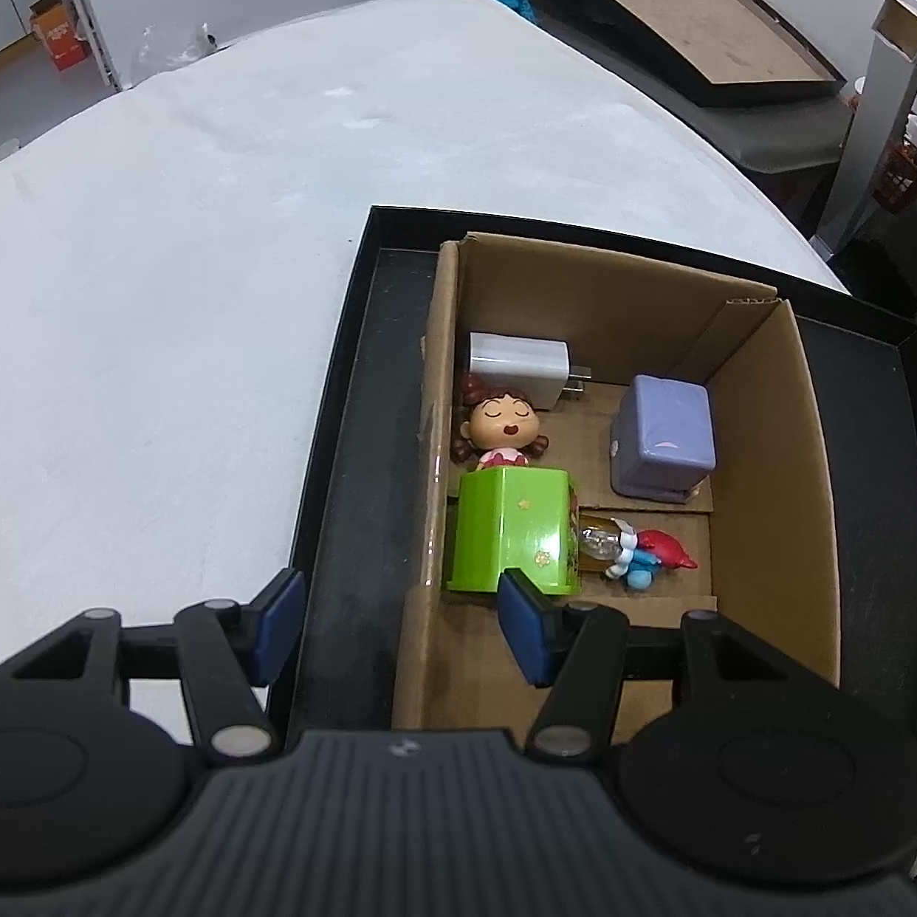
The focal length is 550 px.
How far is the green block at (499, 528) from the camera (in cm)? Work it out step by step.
Actual size: about 4.6 cm
Edges: (456, 527), (576, 531)
Size in the image = sqrt((576 - 456)^2 + (531 - 527)^2) = 120 px
Depth = focal length * actual size / size in the image = 550 * 4.6 / 120 = 21.1 cm
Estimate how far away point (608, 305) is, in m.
0.221
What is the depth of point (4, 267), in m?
0.340
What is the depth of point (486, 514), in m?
0.202
